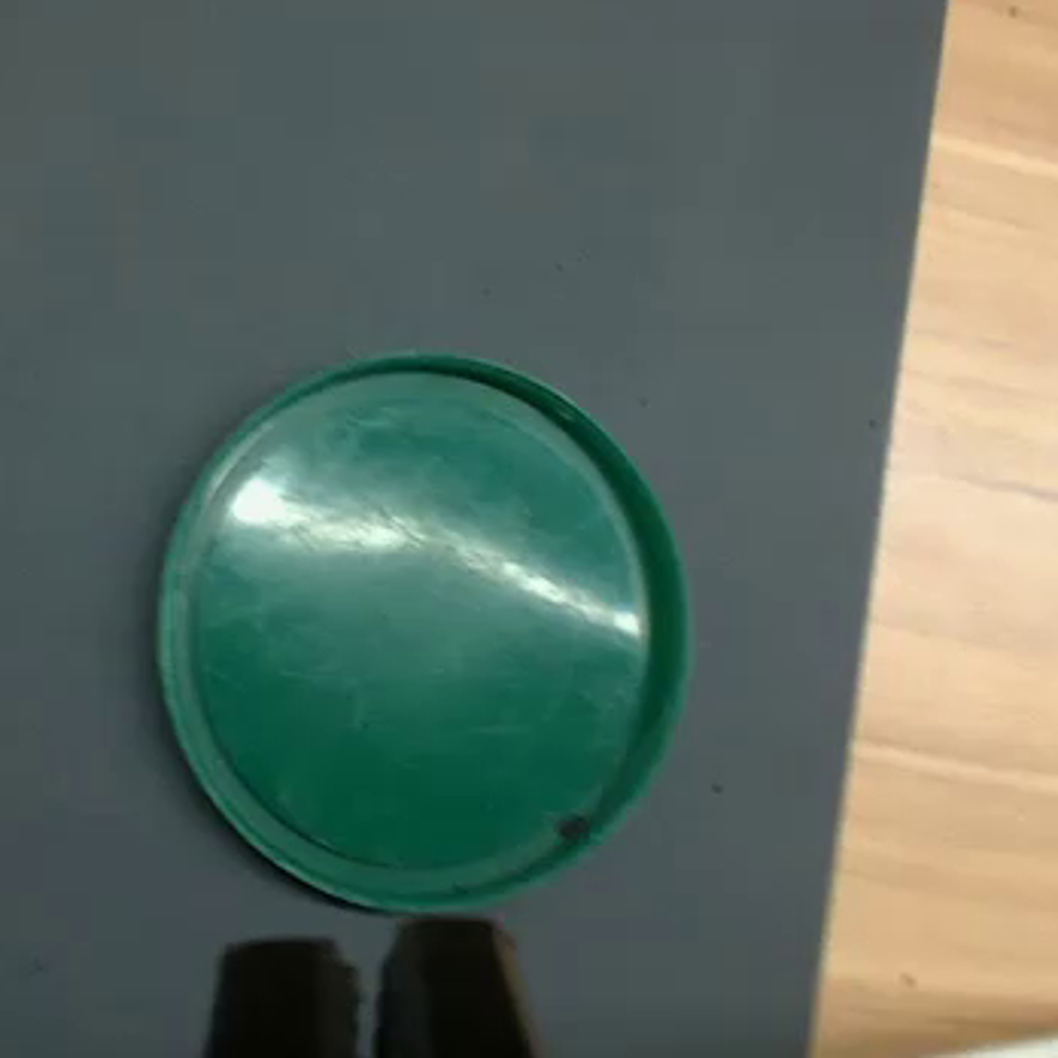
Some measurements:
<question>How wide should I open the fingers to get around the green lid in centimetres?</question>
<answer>about 8.7 centimeters</answer>
